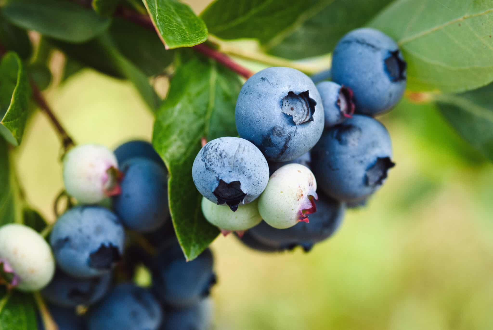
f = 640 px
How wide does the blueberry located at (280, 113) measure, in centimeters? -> Approximately 1.5 centimeters.
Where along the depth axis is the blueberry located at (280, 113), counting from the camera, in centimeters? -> Roughly 10.4 centimeters.
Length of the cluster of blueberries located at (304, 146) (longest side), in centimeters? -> Probably 4.4 centimeters.
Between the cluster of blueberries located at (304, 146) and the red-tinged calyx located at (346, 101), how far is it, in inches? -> Best guess: 0.6 inches.
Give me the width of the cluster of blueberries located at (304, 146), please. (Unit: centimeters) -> Somewhere near 2.9 centimeters.
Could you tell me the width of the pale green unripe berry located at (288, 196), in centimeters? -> 1.1 centimeters or so.
